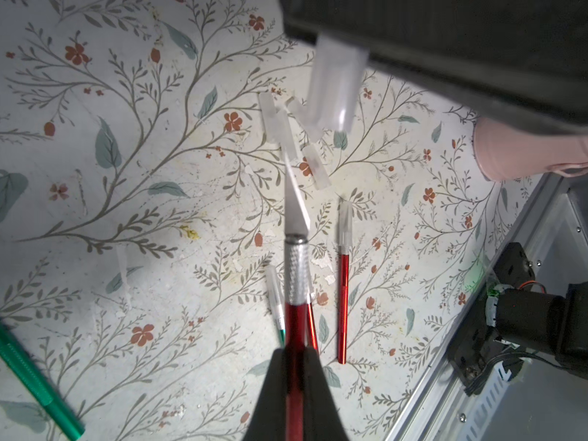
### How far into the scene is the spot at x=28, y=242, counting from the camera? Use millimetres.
From the lens, the spot at x=28, y=242 is about 147 millimetres away.

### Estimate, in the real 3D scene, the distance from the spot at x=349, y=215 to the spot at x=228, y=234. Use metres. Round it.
The distance from the spot at x=349, y=215 to the spot at x=228, y=234 is 0.11 metres.

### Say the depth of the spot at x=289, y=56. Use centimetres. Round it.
The spot at x=289, y=56 lies at roughly 23 centimetres from the camera.

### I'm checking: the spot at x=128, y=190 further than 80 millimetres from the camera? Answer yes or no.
Yes

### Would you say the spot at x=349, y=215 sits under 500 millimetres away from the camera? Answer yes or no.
Yes

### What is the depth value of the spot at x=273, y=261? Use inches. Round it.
Looking through the camera, the spot at x=273, y=261 is about 8 inches away.

